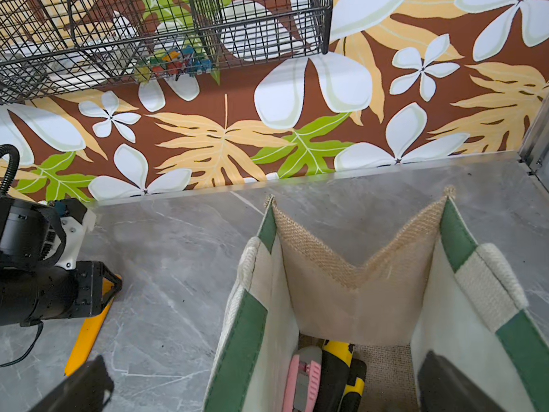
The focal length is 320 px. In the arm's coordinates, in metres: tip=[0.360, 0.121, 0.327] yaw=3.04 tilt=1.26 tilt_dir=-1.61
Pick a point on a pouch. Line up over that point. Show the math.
Pouch: pixel (359, 297)
Going straight down, the gripper lands: below the picture
Gap right in the picture ≈ 0.054 m
Gap up in the picture ≈ 0.089 m
Picture right, in the arm's axes = (cos(yaw), sin(yaw)) = (cos(3.04), sin(3.04)) = (-0.995, 0.101)
Picture up, in the arm's axes = (-sin(yaw), cos(yaw)) = (-0.101, -0.995)
Move = gap right × picture right + gap up × picture up = 0.054 × (-0.995, 0.101) + 0.089 × (-0.101, -0.995) = (-0.063, -0.083) m
Goal = tip + move = (0.360, 0.121) + (-0.063, -0.083) = (0.297, 0.038) m
Length of the move = √((-0.063)² + (-0.083)²) = 0.104 m
Lined up already (within 0.02 m)? 0.104 ≥ 0.02, so no
